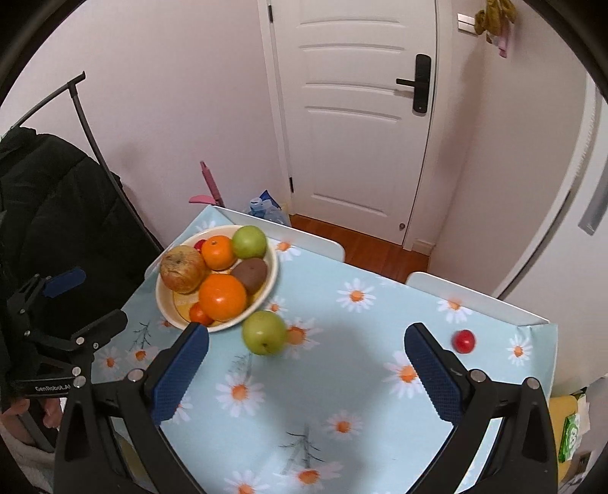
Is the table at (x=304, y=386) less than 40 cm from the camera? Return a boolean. true
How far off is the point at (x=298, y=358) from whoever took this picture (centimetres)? Its depth is about 26.8 cm.
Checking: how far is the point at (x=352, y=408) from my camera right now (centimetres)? It's about 22.1 cm away.
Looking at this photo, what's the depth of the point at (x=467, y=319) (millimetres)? About 270 mm.
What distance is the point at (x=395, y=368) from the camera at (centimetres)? Around 24.6 cm.
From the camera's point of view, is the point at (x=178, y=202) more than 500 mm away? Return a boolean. true
